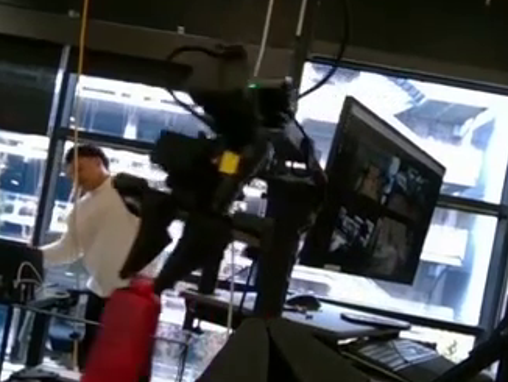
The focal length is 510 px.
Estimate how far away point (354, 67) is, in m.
3.248
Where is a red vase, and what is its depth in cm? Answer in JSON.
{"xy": [120, 351], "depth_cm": 45.1}
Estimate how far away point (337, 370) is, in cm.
7.8
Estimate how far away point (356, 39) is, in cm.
318.5
